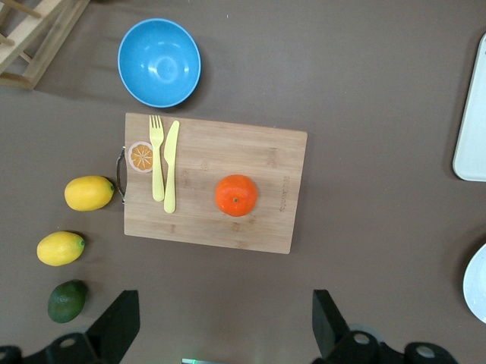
(1) Does dragging the green lime leftward take it away from the middle of the image?
Options: yes | no
Solution: yes
(2) Sliding the green lime straight sideways in the image until it meets the orange at (235, 193), which direction would it travel: right or left?
Options: right | left
Solution: right
(3) If y coordinates were measured upward from the bottom edge of the photo, which of the orange at (235, 193) or the green lime would have the larger y?
Options: the orange | the green lime
Solution: the orange
